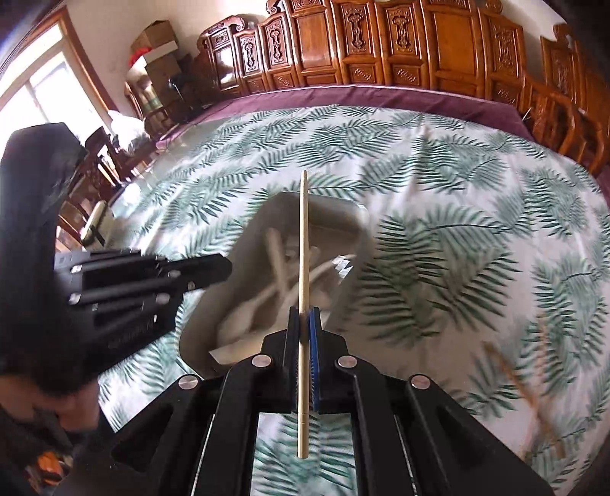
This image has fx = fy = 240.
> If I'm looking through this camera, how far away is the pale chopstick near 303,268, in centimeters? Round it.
14 cm.
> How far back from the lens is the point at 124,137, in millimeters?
1236 mm.
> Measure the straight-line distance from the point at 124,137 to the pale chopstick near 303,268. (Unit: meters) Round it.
1.99 m.
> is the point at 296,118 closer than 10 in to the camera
No.
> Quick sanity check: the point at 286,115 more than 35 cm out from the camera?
Yes.
